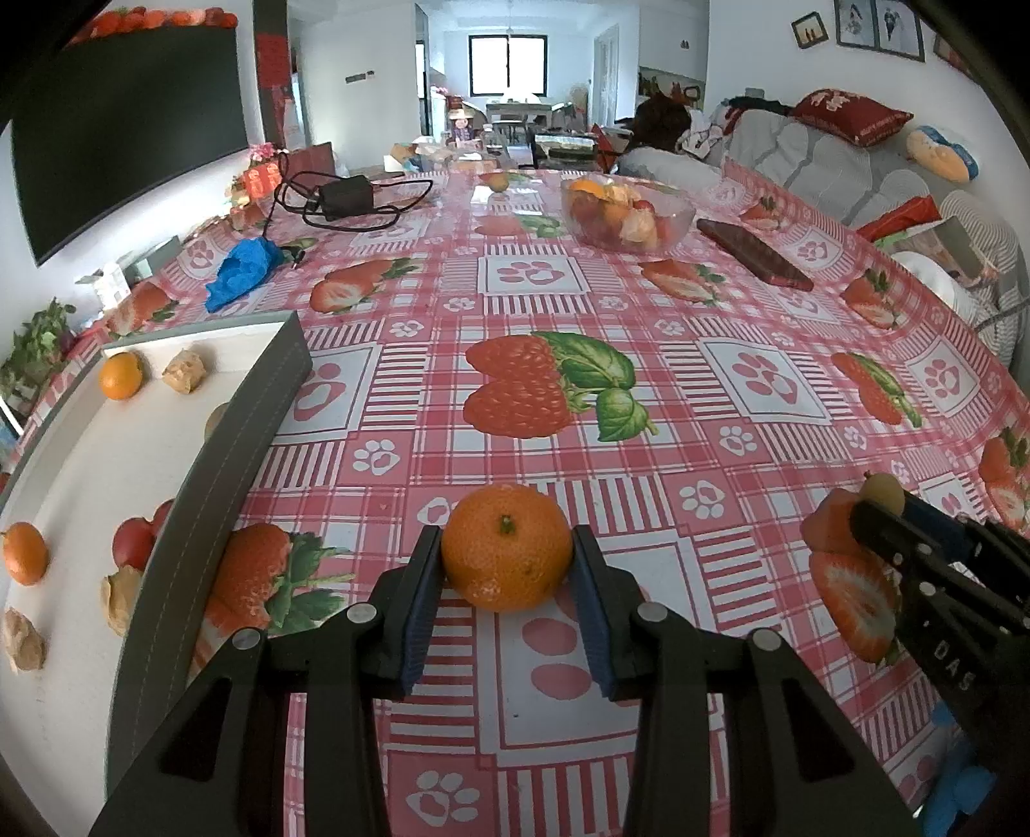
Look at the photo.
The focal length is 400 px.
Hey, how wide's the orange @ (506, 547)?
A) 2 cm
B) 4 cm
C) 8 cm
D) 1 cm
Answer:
B
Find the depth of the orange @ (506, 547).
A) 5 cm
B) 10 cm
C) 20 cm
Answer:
B
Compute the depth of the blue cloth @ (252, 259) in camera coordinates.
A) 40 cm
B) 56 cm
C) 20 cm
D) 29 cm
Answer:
D
